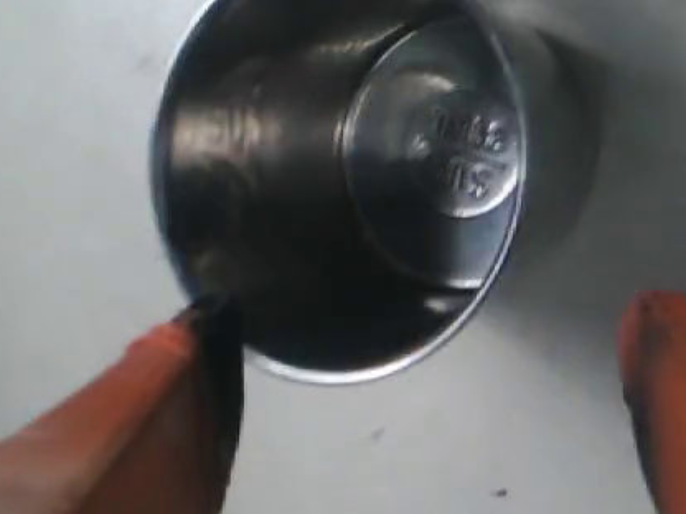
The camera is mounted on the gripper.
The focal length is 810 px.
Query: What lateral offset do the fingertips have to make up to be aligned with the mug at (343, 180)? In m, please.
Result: 0.027 to the left
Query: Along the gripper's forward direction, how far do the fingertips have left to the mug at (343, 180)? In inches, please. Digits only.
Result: 4.1
